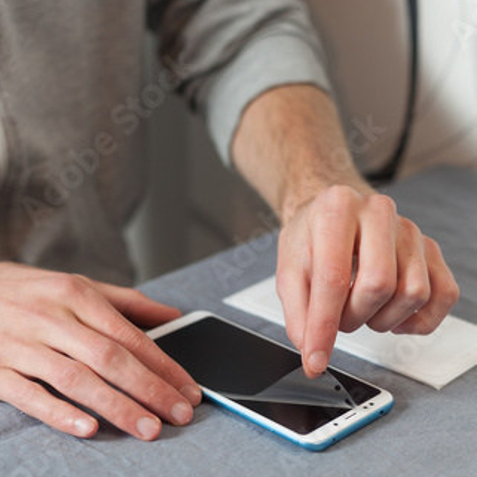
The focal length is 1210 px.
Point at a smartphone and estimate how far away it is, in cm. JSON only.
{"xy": [271, 382], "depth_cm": 62.1}
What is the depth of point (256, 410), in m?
0.60
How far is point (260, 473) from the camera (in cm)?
56.5
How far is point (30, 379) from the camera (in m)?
0.62
